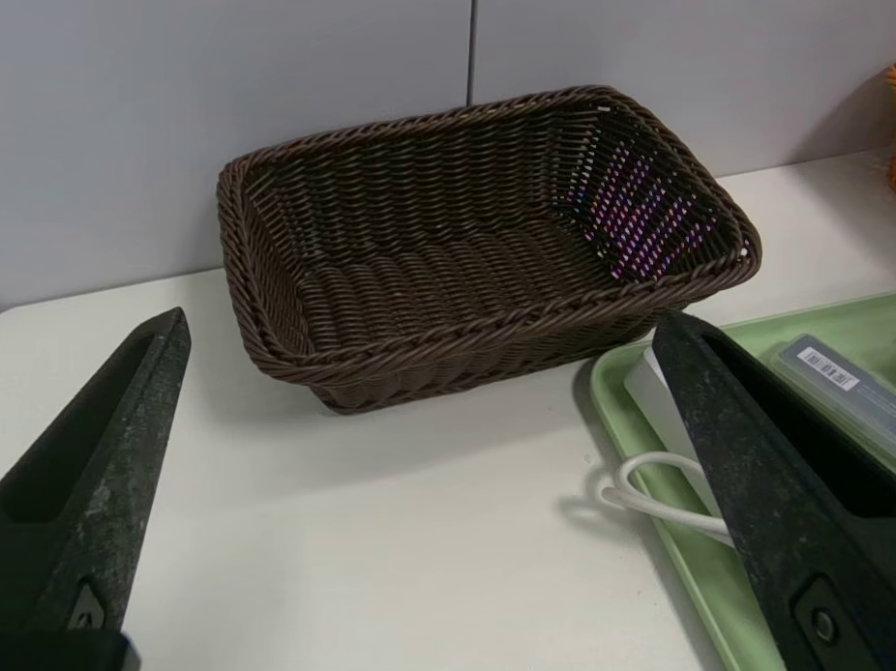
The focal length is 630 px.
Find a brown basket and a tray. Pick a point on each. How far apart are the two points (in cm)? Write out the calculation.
Brown basket: at (464, 245), depth: about 49.0 cm
Tray: at (860, 327), depth: about 42.0 cm
Difference across the image: about 26.7 cm
Depth difference = 49.0 - 42.0 = 7.0 cm
Distance = sqrt(difference across the image^2 + depth difference^2) = sqrt(26.7^2 + 7.0^2) = 27.6 cm
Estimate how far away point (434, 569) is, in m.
0.345
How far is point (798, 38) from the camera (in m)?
0.453
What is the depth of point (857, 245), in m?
0.479
